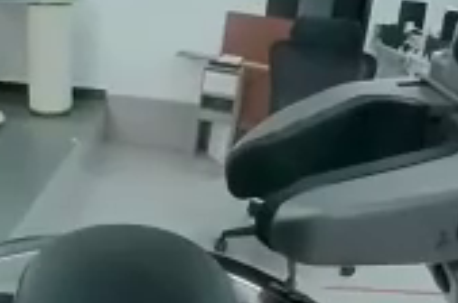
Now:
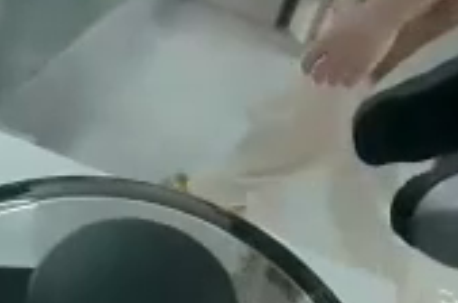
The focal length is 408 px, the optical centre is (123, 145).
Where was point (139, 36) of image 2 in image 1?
[78, 186]
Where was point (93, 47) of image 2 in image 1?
[41, 213]
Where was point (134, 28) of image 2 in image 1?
[73, 181]
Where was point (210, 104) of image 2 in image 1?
hidden
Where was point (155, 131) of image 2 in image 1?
hidden
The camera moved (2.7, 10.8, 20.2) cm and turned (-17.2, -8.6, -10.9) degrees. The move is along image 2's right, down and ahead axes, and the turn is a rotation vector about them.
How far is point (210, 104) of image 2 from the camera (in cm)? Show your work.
Same point in image 1: hidden, so can't triangulate
Depth ≈ 171.8 cm
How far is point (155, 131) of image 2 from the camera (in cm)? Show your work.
Same point in image 1: hidden, so can't triangulate
Depth ≈ 155.6 cm
